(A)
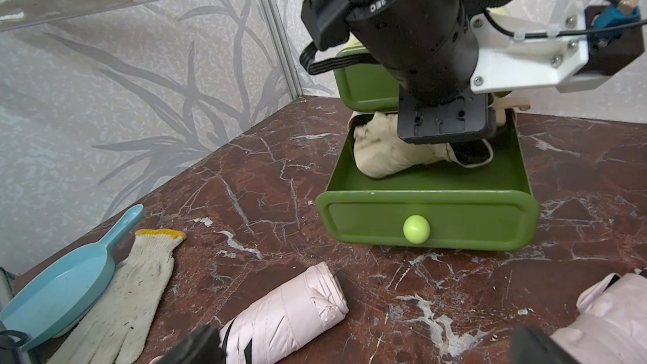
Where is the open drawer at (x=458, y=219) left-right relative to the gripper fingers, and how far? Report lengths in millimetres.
It's 81 millimetres to the right.
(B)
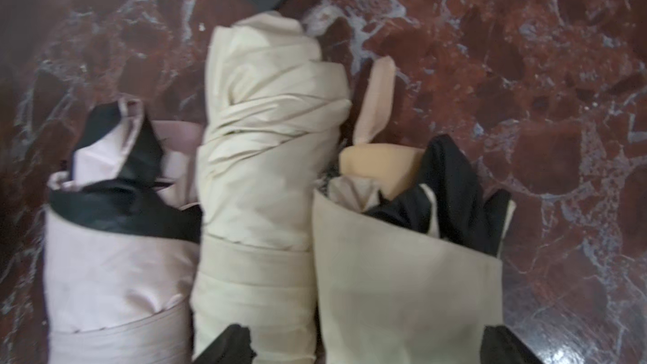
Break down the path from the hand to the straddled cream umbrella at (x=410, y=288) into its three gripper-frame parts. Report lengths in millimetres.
I'd say 15 millimetres to the right, 6 millimetres up and 13 millimetres forward.
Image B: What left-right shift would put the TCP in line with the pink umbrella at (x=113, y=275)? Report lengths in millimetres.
About 110 millimetres to the left, I think.
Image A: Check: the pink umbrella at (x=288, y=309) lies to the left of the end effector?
Yes
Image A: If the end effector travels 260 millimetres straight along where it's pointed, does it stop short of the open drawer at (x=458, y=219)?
No
